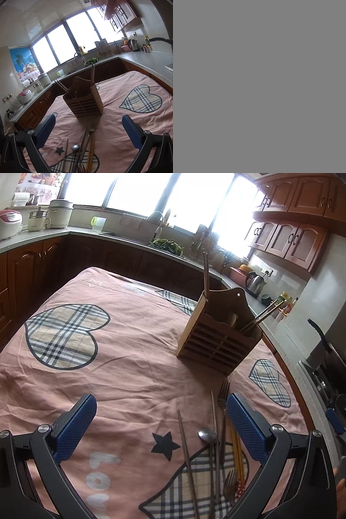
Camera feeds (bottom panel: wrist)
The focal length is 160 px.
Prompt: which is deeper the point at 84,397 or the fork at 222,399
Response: the fork at 222,399

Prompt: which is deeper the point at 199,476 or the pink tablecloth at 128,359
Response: the pink tablecloth at 128,359

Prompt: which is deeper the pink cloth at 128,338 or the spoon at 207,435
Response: the pink cloth

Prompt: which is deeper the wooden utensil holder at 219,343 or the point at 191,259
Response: the point at 191,259

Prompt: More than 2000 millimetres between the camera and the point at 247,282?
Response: no

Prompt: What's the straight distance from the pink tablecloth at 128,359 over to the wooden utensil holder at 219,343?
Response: roughly 18.2 centimetres

